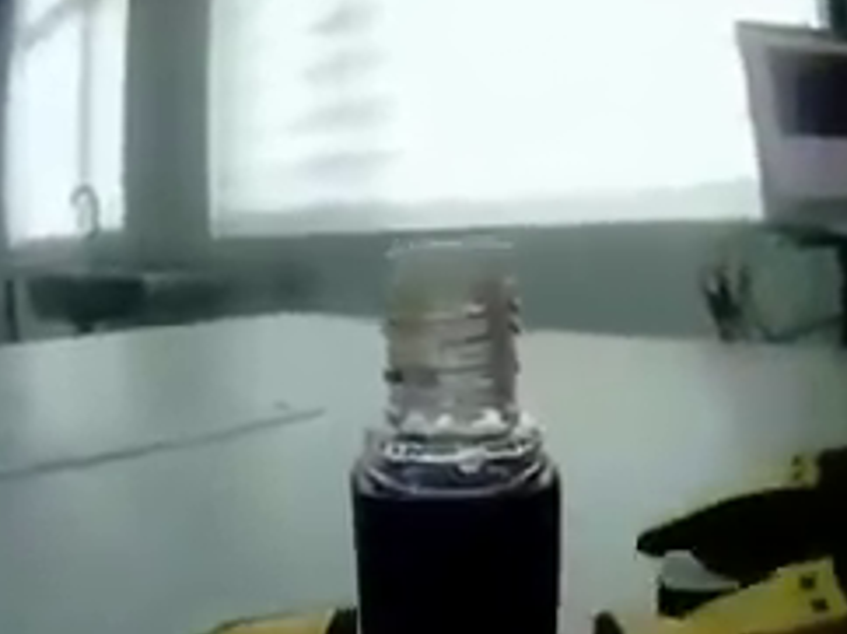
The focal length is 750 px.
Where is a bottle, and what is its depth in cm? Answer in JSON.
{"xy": [456, 485], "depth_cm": 9.1}
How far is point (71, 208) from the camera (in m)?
2.932
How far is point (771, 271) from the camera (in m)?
0.854
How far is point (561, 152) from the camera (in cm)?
137.4
